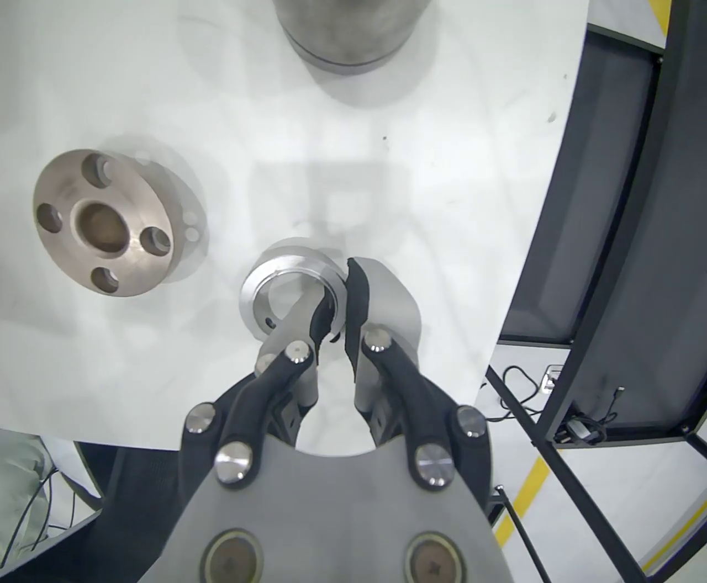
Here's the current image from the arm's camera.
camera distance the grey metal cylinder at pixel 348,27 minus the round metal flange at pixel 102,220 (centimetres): -3.5
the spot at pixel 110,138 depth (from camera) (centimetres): 9.7
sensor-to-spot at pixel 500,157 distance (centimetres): 10.3
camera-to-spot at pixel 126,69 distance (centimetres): 8.7
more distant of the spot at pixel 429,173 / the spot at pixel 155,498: spot at pixel 155,498
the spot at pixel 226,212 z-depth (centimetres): 11.0
